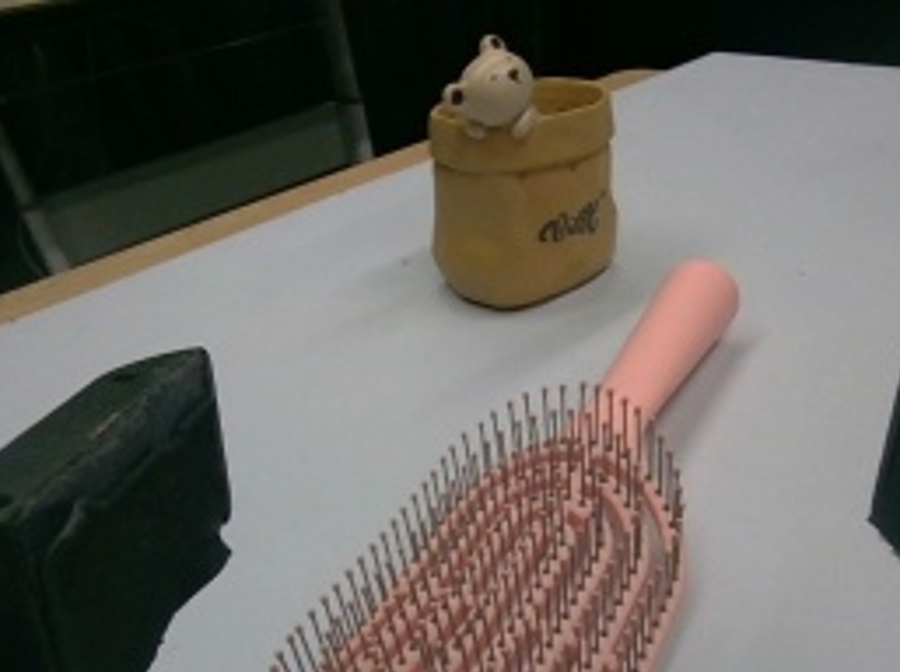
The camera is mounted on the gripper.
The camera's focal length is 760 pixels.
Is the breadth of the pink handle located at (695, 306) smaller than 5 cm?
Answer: Yes.
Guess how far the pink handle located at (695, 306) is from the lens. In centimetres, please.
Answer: 27.0
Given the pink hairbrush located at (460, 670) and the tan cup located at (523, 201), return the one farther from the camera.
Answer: tan cup
